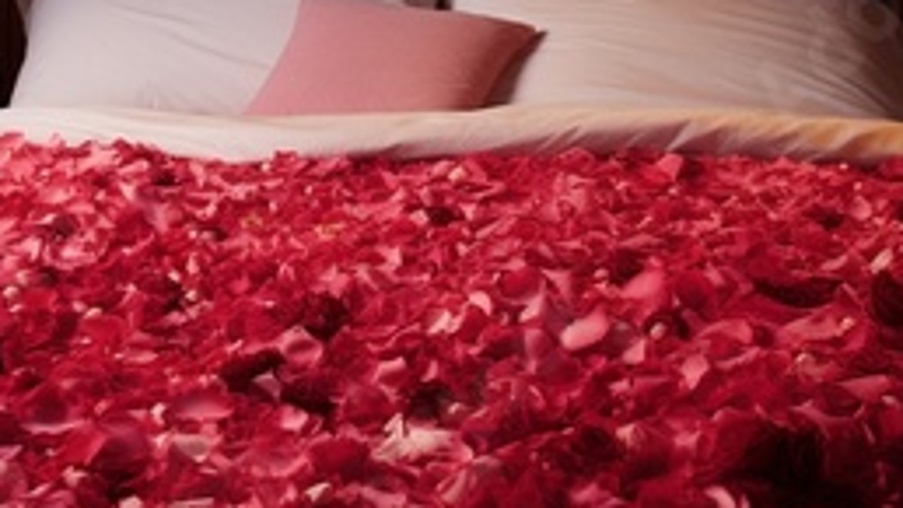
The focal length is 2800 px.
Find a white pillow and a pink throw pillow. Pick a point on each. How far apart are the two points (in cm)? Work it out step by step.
White pillow: pixel (701, 47), depth ≈ 395.0 cm
Pink throw pillow: pixel (386, 61), depth ≈ 385.3 cm
Offset in the image plane ≈ 44.3 cm
Depth offset = 395.0 − 385.3 = 9.7 cm
Total distance = √(offset in the image plane² + depth offset²) = √(44.3² + 9.7²) = 45.3 cm
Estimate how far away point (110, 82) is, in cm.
395.0
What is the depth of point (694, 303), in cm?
277.7
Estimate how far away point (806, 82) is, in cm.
391.0
